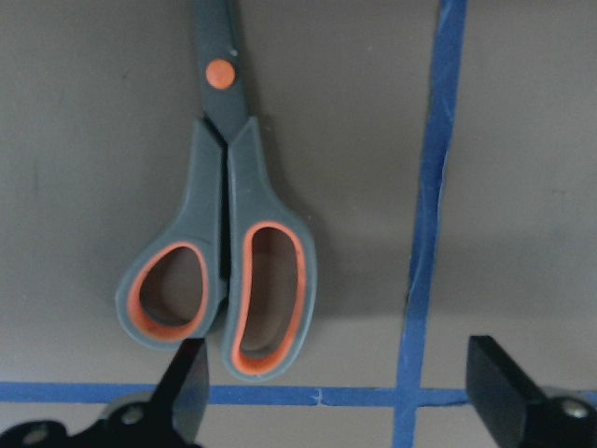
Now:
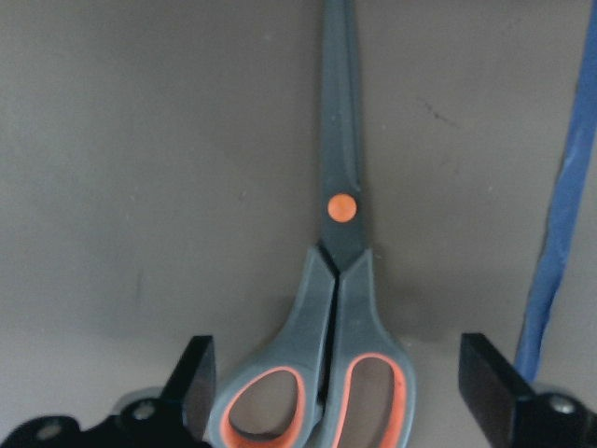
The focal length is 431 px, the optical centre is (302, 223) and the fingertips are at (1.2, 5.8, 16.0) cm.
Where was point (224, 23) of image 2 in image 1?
out of view
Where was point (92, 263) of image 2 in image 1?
out of view
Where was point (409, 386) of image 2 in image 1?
[308, 254]
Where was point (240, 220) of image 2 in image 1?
[125, 100]
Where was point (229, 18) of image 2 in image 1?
out of view
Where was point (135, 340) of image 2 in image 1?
[40, 232]
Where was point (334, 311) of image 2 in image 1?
[226, 183]
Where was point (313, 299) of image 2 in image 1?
[203, 172]
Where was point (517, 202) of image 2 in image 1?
[399, 61]
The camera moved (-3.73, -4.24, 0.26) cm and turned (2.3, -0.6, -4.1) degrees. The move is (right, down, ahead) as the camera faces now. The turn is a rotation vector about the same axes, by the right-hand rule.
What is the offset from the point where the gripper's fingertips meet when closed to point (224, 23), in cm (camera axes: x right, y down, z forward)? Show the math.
Same point in image 1: out of view, so can't triangulate
Depth by eye ~ 14.8 cm
Right of the camera = (x - centre x) * depth / focal length = (224 - 302) * 14.8 / 431 = -2.7 cm
Down from the camera = (y - centre y) * depth / focal length = (23 - 223) * 14.8 / 431 = -6.9 cm
From the fingertips = (right, down, depth) - fingertips = (-2.7, -6.9, 14.8) - (1.2, 5.8, 16.0) = (-3.9, -12.7, -1.2) cm
Would closing now pinch that exact spot? no
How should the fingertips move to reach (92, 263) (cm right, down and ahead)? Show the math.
Same point in image 1: out of view, so can't triangulate
Depth by eye ~ 16.1 cm
Right of the camera = (x - centre x) * depth / focal length = (92 - 302) * 16.1 / 431 = -7.8 cm
Down from the camera = (y - centre y) * depth / focal length = (263 - 223) * 16.1 / 431 = 1.5 cm
From the fingertips = (right, down, depth) - fingertips = (-7.8, 1.5, 16.1) - (1.2, 5.8, 16.0) = (-9.0, -4.3, 0.1) cm
Would closing now pinch that exact spot? no
